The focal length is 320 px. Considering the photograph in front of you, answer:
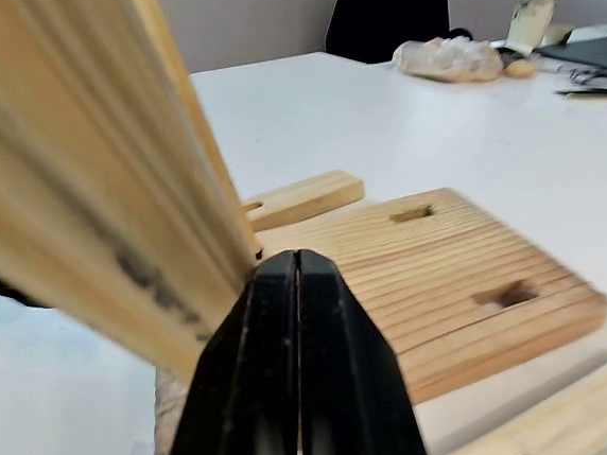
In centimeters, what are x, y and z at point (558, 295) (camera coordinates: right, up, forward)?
(13.6, -3.6, 16.9)

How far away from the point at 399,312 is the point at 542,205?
202 mm

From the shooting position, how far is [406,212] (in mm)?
237

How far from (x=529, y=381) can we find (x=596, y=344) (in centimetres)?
5.1

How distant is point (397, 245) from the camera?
208mm

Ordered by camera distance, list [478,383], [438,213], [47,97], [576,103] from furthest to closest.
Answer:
[576,103]
[438,213]
[478,383]
[47,97]

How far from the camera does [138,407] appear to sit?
0.521 ft

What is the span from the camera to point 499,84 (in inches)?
22.43

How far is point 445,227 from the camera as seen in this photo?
218 millimetres

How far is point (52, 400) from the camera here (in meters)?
0.165

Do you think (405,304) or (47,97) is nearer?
(47,97)

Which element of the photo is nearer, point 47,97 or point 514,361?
point 47,97

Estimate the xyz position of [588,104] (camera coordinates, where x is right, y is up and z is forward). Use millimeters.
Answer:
(416, 179, 470)

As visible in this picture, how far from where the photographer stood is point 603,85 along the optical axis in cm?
52.8

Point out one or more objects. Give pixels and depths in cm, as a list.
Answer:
- seat board (453,275): 18.4 cm

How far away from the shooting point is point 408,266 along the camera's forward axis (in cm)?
19.2

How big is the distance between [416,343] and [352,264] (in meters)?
0.061

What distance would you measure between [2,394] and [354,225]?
0.742 feet
